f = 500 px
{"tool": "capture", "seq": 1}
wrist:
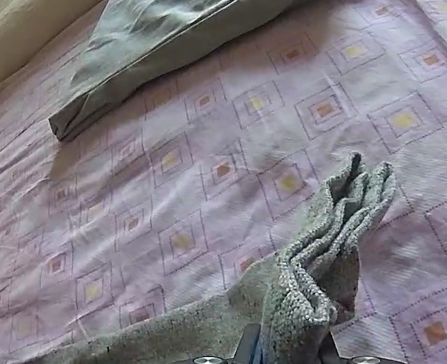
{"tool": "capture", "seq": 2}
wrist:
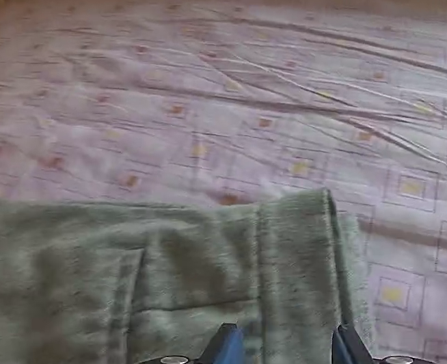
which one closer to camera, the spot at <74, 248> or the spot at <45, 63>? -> The spot at <74, 248>.
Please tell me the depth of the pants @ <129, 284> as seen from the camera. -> Approximately 27.4 cm.
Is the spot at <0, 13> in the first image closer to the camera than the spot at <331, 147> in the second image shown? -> Nope.
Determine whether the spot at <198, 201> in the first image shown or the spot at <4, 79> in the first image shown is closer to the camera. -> The spot at <198, 201> in the first image shown.
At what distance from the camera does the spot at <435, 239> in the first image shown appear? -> Approximately 23.8 cm.
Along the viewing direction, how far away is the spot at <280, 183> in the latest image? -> Approximately 35.6 cm.
